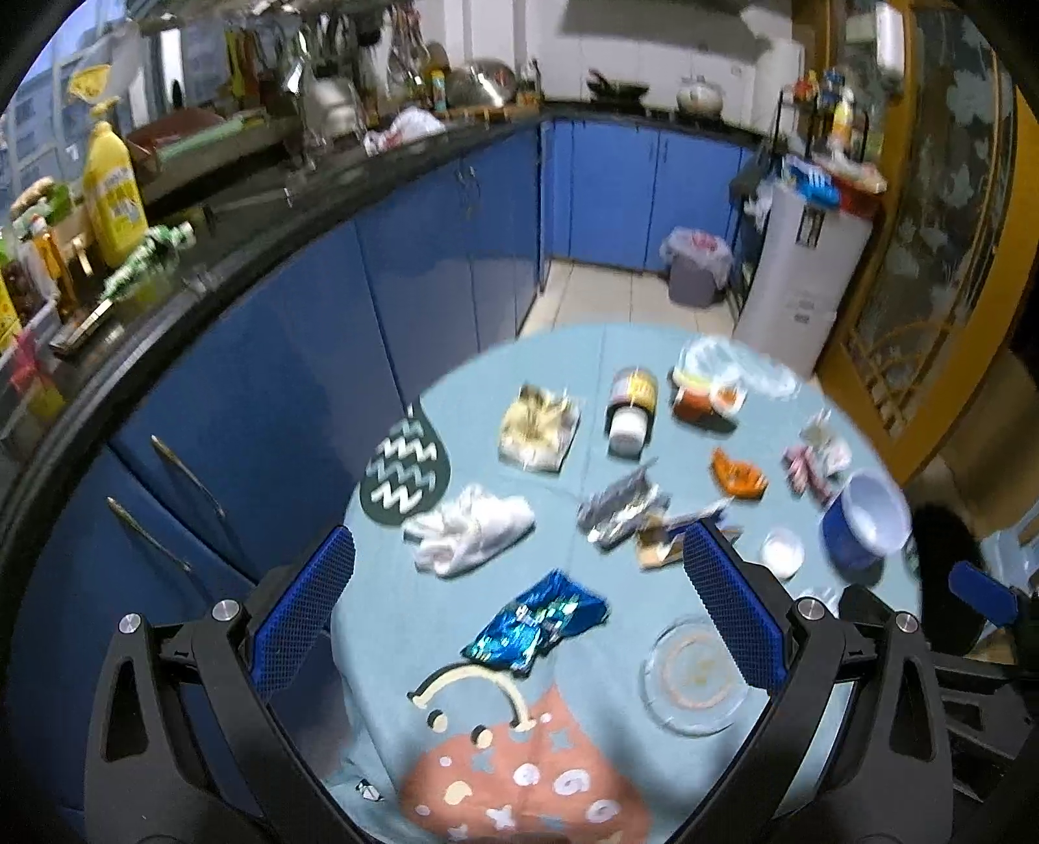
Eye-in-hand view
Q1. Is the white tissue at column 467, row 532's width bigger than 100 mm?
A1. no

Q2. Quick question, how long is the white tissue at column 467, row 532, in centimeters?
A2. 9.1 cm

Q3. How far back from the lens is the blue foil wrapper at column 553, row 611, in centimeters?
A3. 23.4 cm

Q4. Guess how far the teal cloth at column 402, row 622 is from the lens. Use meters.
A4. 0.242 m

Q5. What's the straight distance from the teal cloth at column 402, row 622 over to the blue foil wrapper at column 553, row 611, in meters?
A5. 0.105 m

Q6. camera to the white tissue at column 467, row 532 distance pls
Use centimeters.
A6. 26.3 cm

